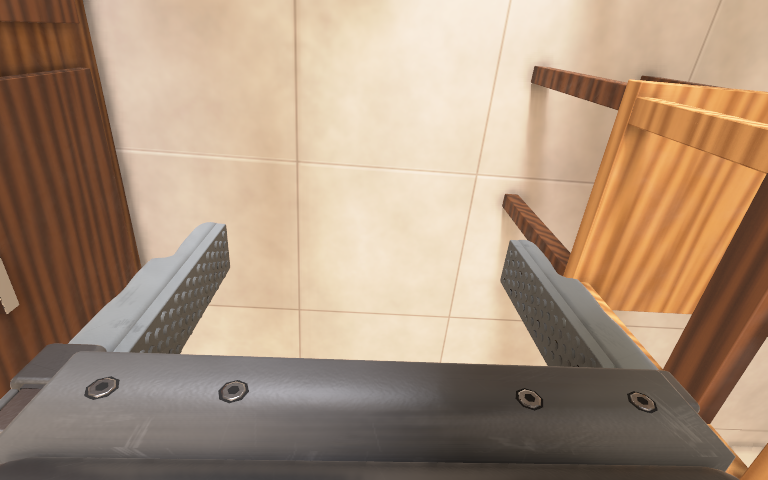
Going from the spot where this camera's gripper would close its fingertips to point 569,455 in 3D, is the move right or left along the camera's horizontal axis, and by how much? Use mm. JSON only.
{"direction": "right", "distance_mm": 34}

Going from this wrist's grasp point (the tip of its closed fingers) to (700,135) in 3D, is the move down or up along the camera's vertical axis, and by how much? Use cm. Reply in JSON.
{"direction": "up", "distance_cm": 12.8}

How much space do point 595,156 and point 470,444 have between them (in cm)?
123.7

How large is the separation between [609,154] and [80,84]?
1082 mm

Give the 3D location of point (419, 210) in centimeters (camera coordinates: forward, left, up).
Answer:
(118.5, -10.4, 8.6)

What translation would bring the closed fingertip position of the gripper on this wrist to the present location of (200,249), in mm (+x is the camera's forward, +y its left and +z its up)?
(-29, 56, 2)

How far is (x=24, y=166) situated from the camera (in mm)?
762

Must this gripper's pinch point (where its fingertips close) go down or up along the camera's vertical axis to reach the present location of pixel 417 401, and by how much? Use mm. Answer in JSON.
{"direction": "down", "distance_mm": 22}

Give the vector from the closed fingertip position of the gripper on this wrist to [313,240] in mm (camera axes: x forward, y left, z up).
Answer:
(1057, 207, 4)

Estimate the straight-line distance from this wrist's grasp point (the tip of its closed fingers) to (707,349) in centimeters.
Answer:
47.5

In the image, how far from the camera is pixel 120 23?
3.109ft

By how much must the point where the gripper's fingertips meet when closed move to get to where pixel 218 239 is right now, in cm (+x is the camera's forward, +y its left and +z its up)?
(-1.7, 5.4, 0.6)

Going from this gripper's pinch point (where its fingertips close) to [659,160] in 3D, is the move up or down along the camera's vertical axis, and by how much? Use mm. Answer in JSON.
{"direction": "up", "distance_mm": 130}

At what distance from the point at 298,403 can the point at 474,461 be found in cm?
2.9

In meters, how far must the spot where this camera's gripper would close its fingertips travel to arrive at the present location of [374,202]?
1.013

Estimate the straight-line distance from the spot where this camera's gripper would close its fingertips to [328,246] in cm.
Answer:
108.0

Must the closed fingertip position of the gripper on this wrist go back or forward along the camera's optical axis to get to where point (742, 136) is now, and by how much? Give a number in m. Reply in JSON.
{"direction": "forward", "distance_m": 0.258}

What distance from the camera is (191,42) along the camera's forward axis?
97.0cm

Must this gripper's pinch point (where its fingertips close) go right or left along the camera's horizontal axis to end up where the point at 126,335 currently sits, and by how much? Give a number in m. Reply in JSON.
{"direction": "left", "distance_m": 0.055}

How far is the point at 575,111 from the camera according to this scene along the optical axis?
3.504ft
